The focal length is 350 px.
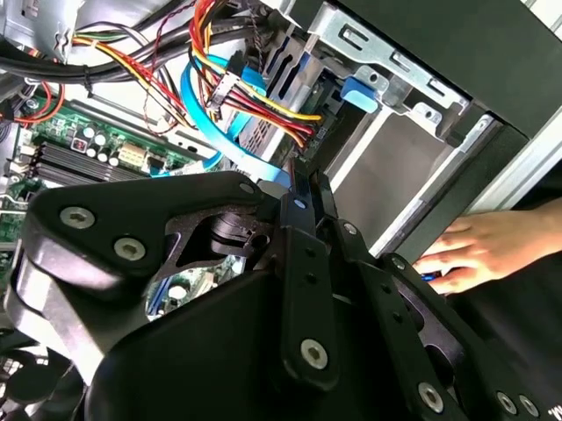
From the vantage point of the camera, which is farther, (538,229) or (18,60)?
(538,229)

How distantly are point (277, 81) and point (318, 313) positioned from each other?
170 millimetres

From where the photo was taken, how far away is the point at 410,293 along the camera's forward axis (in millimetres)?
111

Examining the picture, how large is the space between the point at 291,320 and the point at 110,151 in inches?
10.79

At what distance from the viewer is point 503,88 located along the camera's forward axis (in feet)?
0.485

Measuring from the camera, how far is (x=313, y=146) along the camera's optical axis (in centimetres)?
16.2

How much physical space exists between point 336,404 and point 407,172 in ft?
0.592

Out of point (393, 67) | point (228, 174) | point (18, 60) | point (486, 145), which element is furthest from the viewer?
point (18, 60)

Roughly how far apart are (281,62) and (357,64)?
8.2 centimetres

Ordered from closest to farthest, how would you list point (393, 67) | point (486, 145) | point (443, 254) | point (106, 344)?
point (106, 344), point (393, 67), point (486, 145), point (443, 254)

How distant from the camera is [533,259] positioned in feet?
1.366

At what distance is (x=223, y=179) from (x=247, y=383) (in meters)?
0.065

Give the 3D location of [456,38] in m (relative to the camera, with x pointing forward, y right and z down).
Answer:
(0.133, 0.068, -0.066)

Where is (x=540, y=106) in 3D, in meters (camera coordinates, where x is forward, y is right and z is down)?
(0.155, 0.118, -0.046)

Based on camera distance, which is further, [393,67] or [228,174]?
[393,67]

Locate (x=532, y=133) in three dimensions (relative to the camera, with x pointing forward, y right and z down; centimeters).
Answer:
(16.3, 12.0, -3.6)

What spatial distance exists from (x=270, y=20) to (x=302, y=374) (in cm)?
22.5

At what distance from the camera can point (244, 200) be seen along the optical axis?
10.7 centimetres

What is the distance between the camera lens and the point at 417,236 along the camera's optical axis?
189 millimetres

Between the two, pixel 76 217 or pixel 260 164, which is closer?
pixel 76 217

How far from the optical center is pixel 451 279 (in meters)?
0.414

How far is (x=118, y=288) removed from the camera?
0.067 meters

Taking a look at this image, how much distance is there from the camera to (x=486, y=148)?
0.540ft
